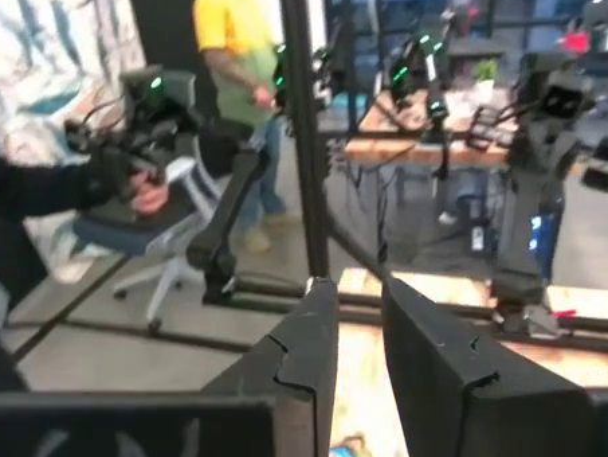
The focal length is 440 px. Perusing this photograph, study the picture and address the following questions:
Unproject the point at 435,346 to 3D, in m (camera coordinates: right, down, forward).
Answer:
(0.022, 0.019, 0.070)

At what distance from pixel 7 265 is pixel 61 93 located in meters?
0.999

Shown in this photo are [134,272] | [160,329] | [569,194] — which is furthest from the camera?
[569,194]

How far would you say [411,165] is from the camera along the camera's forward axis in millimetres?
1729

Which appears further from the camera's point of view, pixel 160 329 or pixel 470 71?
pixel 470 71

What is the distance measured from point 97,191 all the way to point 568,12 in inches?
176.51

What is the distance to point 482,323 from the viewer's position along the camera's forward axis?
82.6 cm

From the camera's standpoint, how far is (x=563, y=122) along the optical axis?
0.509 metres

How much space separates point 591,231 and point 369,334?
2304mm

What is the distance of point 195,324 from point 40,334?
0.804m

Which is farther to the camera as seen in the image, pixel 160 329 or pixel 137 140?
pixel 160 329

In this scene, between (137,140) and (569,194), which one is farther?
(569,194)

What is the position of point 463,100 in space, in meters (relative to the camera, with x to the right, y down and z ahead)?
(0.802, -0.642, 2.139)

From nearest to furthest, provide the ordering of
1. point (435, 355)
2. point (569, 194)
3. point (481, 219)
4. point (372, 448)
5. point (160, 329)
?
1. point (435, 355)
2. point (372, 448)
3. point (160, 329)
4. point (481, 219)
5. point (569, 194)

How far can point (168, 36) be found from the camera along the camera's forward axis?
300.1 centimetres

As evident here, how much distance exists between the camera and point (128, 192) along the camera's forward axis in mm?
715

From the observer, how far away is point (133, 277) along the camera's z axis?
2494 mm

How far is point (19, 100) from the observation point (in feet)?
7.816

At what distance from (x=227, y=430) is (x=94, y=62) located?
3.111m

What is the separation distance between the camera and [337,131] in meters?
1.972

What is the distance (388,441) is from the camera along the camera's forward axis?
0.654 metres

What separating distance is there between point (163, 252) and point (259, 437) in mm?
2867

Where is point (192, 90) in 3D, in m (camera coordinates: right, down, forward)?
(-0.514, -0.640, 2.053)
